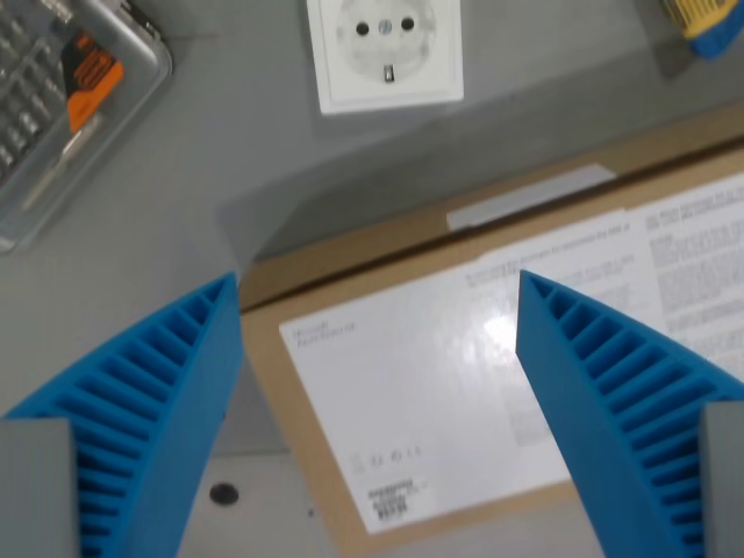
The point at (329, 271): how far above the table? 5.6 centimeters
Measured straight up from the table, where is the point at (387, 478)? 6.4 centimeters
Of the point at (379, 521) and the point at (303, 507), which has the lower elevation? The point at (303, 507)
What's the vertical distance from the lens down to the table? 34.8 centimeters
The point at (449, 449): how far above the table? 6.4 centimeters
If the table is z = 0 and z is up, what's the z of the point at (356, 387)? 6.3 centimeters
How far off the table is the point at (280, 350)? 6.2 centimeters
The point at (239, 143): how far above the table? 0.0 centimeters
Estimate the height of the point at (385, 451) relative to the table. 6.4 centimeters
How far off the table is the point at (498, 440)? 6.4 centimeters
